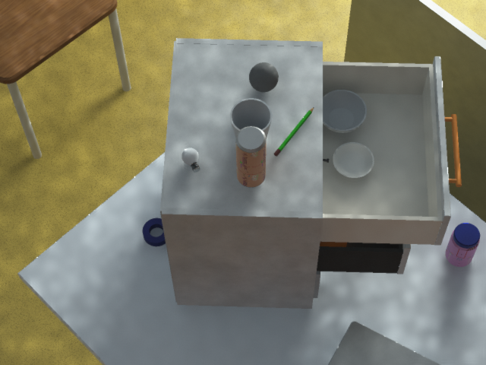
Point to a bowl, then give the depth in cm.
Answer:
[353,160], 211.2 cm

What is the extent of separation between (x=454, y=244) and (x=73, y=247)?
2.747 feet

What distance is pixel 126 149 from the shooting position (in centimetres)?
343.6

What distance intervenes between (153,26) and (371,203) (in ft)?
5.908

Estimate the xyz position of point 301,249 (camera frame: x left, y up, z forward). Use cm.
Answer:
(-11.3, -12.9, 202.0)

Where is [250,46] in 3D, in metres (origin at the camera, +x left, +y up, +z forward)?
(-0.014, 0.268, 2.087)

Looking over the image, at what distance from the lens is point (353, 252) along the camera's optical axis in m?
2.072

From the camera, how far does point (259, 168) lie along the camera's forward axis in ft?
6.156

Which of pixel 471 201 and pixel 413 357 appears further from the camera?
pixel 471 201

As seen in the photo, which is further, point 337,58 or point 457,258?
point 337,58

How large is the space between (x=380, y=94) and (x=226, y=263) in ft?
1.572

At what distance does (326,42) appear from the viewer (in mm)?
3632

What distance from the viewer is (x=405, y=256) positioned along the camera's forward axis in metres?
2.074

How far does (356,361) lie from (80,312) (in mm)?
600

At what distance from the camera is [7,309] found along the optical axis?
124.85 inches

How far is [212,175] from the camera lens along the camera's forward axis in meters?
1.947

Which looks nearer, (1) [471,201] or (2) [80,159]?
(1) [471,201]

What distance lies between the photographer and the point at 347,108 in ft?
7.119

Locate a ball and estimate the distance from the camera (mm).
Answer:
[263,77], 1988 mm
